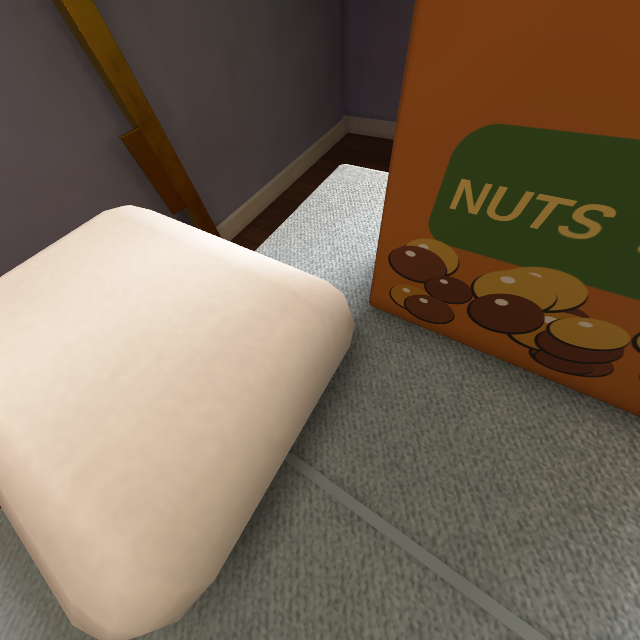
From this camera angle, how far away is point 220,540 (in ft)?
0.568

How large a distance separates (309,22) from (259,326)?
8.179 ft

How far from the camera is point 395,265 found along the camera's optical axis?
273 mm

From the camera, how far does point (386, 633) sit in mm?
197

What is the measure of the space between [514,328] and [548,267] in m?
0.085

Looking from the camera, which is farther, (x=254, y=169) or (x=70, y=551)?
(x=254, y=169)

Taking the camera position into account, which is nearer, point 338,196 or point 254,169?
point 338,196

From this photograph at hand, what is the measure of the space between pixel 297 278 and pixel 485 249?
17.7cm

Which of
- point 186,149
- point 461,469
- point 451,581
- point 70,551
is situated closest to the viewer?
point 70,551

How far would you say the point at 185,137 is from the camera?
126.4 centimetres

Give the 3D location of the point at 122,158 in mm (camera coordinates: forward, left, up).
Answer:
(1081, 905, 740)

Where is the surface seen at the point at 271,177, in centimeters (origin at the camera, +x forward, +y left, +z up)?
(190.3, 39.1, 115.0)

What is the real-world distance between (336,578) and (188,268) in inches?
13.60

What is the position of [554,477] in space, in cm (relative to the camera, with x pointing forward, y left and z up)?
(24.0, -23.9, -16.0)

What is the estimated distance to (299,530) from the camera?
0.774 feet

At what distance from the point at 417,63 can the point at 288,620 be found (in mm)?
429

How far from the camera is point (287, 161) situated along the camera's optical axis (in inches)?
78.12

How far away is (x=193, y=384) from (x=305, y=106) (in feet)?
8.100

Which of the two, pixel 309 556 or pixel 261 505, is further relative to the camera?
pixel 261 505

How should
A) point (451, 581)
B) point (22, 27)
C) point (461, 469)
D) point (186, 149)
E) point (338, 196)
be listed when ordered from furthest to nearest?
point (186, 149)
point (22, 27)
point (338, 196)
point (461, 469)
point (451, 581)

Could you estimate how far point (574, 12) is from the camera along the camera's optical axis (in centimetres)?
10.5

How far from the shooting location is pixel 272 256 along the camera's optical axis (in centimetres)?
44.5

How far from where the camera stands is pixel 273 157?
72.35 inches
